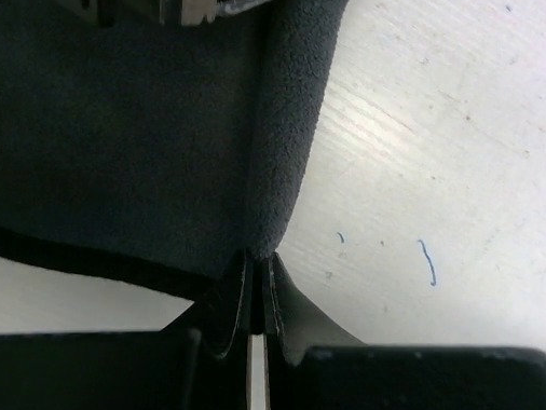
> Give me the direct distance from the surface at <331, 302> to the surface at <212, 147>.
A) 5.5 in
B) 2.2 in
C) 8.5 in
D) 3.5 in
D)
> From the camera, how far is the surface at <241, 31>?
A) 12.5 in
B) 25.4 in
C) 6.1 in
C)
> Find which of the surface at <120, 351> and the surface at <331, 302> lies farther from the camera.
A) the surface at <331, 302>
B) the surface at <120, 351>
A)
> Looking at this photo, what's the depth of the surface at <92, 399>?
A) 1.2 in
B) 0.7 in
A)
> how far between the surface at <488, 140> and the surface at <406, 235>
A) 4.4 in
B) 2.2 in
B)
> Depth reading at the surface at <212, 147>?
A) 11.4 in
B) 6.4 in
B)
